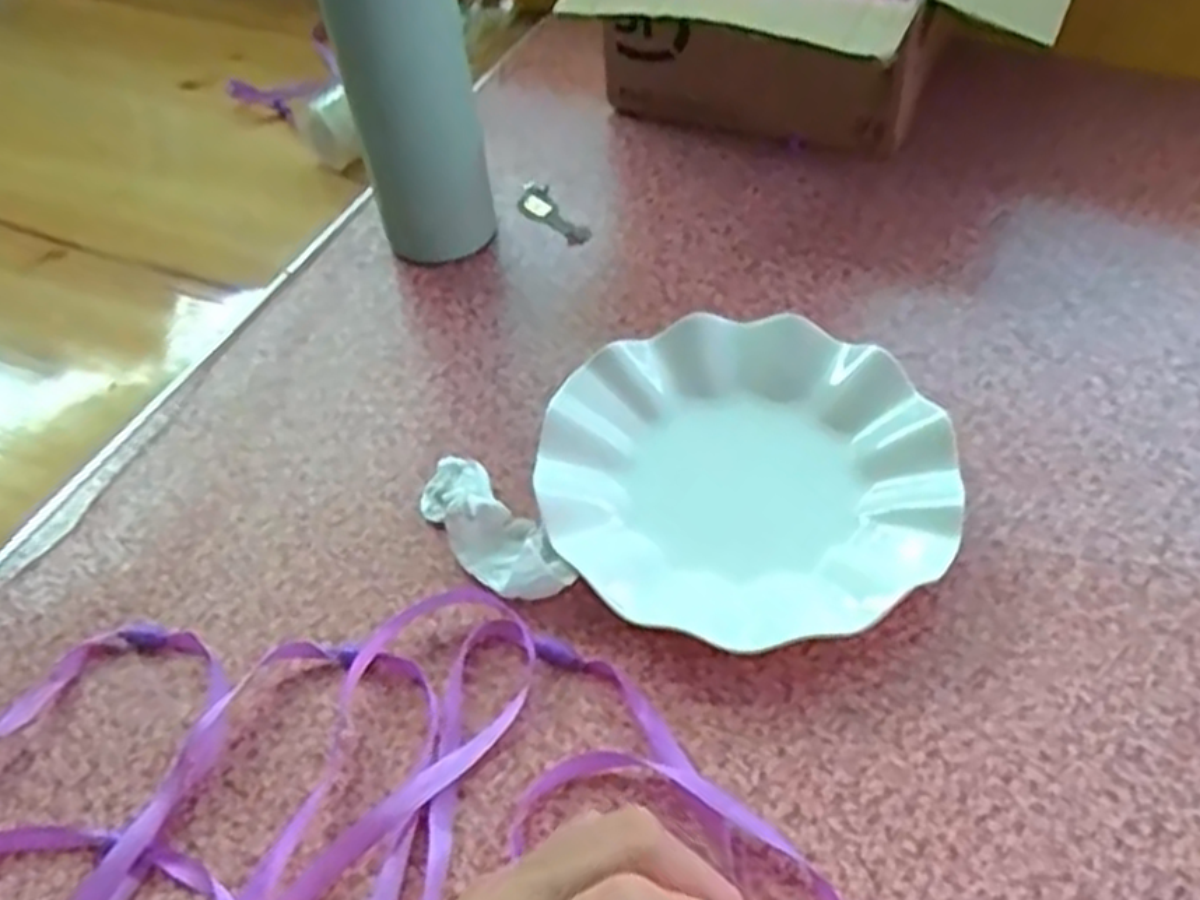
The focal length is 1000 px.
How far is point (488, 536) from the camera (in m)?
0.436
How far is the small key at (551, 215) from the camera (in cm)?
60.7
